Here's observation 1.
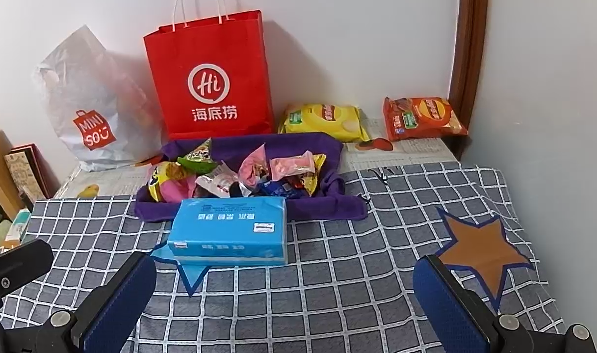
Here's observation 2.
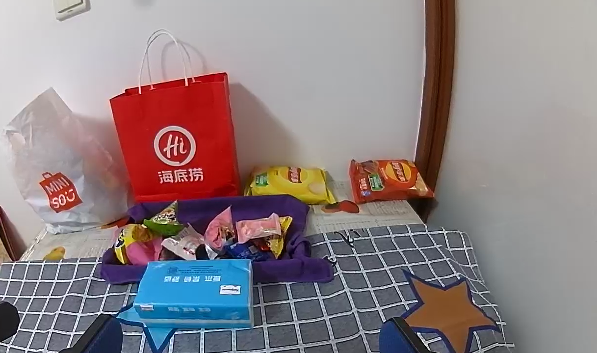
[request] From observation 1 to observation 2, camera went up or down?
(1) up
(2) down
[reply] 1
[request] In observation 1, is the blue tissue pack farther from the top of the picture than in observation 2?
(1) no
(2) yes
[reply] 1
